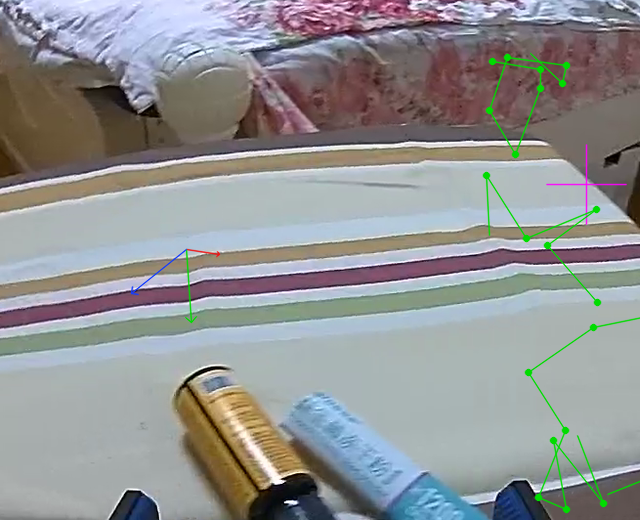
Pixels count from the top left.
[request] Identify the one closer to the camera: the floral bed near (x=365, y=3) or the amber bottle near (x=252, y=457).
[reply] the amber bottle
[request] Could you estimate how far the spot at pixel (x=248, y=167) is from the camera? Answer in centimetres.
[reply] around 34.3 cm
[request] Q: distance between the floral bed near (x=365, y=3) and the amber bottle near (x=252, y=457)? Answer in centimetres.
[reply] around 69.8 cm
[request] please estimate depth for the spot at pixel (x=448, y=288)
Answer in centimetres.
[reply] around 25.0 cm
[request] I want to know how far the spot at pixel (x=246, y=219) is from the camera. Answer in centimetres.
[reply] around 29.7 cm
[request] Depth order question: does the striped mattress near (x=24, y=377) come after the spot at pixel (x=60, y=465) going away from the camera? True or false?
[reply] true
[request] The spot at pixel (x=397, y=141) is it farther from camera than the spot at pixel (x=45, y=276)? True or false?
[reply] true
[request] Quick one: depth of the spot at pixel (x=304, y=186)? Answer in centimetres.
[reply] around 32.4 cm
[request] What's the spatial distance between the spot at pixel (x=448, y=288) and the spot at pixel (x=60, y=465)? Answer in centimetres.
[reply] around 16.8 cm
